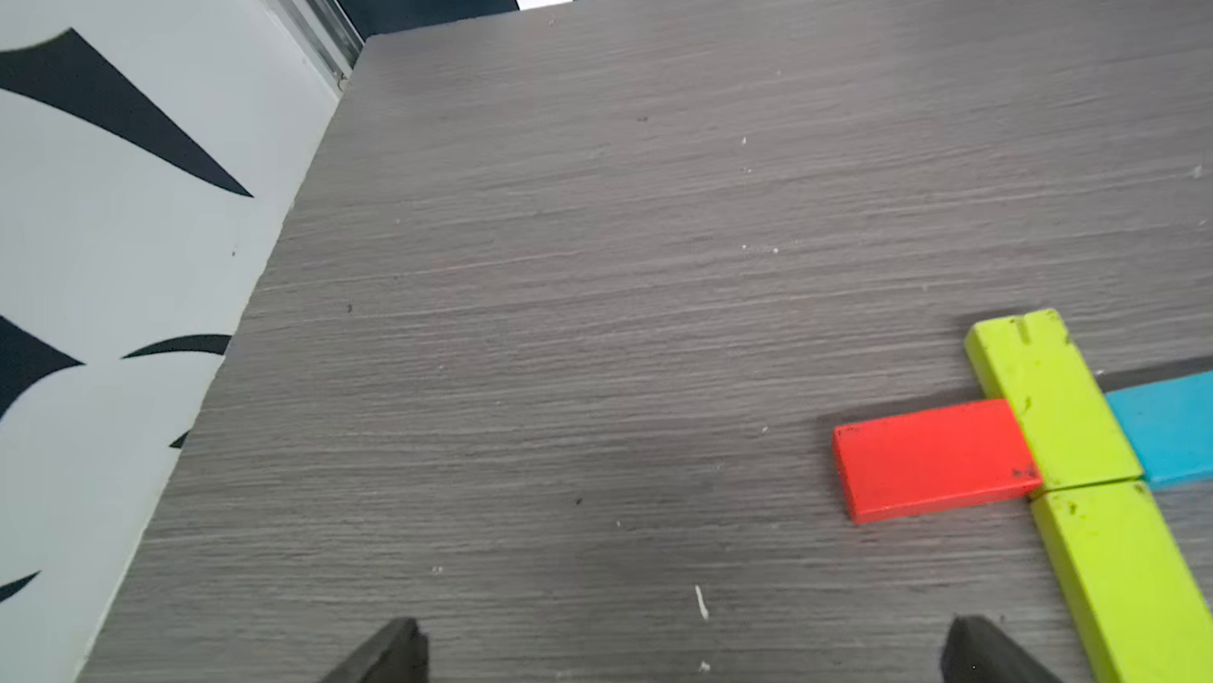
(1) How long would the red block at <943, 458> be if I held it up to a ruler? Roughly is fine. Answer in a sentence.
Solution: In real life, the red block at <943, 458> is about 63 millimetres long.
